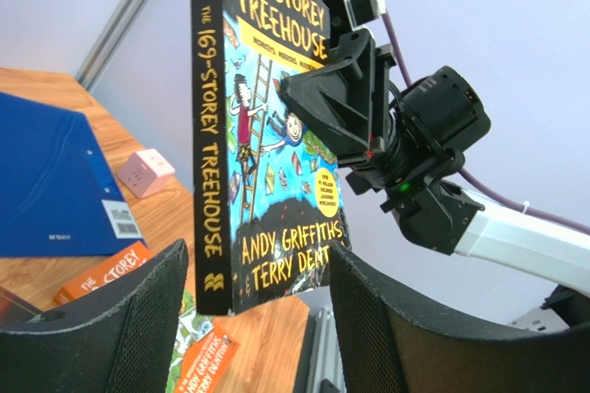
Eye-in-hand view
Which way would a fan aimed from the blue book at (26, 200) at the orange book at (135, 255) push the air, right or left as seen by the camera?
Answer:
Right.
If a fog effect that thickens with distance were added to this image, which of the yellow-black Treehouse book at (269, 217) or the orange book at (135, 255) would stay more clearly visible?
Answer:
The yellow-black Treehouse book.
Would 'it's to the left of the yellow-black Treehouse book at (269, 217)' be a correct hint for locating the orange book at (135, 255) in this photo?
Answer:
Yes.
Which would a lidar pulse from the camera bounce back from sooner: the yellow-black Treehouse book at (269, 217) or the blue book at (26, 200)?
Answer:
The yellow-black Treehouse book.
Seen from the camera, does reaching the yellow-black Treehouse book at (269, 217) from its right put the hand between the blue book at (26, 200) and the yellow-black Treehouse book at (269, 217)?
Answer:
No.
